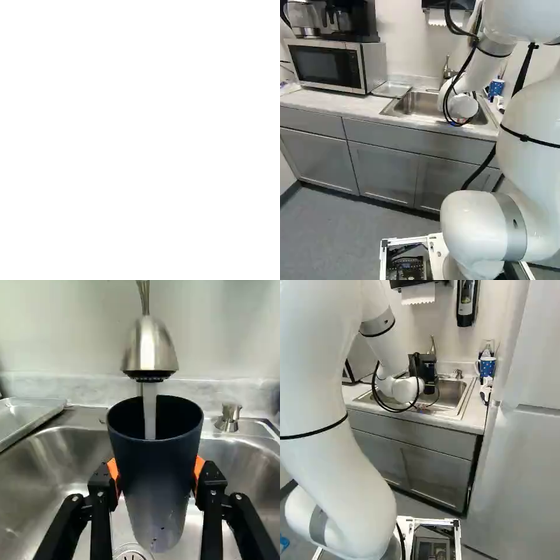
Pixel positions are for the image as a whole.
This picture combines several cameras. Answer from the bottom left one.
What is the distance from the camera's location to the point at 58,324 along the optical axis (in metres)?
0.43

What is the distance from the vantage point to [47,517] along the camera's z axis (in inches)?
14.94

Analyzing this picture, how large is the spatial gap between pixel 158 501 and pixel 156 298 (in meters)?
0.42

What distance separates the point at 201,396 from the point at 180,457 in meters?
0.36

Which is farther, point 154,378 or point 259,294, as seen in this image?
point 259,294

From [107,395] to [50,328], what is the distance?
0.23 m

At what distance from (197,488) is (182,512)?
3.1cm

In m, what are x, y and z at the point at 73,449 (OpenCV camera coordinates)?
(-0.176, 0.080, 0.416)

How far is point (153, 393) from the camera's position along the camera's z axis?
132mm

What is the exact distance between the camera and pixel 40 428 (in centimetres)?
39.2

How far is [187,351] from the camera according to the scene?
390 mm

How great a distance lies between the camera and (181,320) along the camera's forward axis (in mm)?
362

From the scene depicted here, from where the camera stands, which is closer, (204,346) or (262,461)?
(262,461)

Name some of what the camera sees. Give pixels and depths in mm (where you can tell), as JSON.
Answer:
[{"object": "dark cup", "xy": [156, 486], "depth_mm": 103}, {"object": "small metal knob", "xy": [229, 418], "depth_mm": 325}, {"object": "faucet", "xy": [149, 348], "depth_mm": 121}, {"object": "metal tray", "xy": [7, 429]}]

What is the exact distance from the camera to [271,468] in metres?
0.25

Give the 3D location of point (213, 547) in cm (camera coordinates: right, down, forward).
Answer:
(4.3, 7.4, 7.7)

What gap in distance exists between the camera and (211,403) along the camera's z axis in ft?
1.34

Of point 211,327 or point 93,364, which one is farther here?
point 93,364
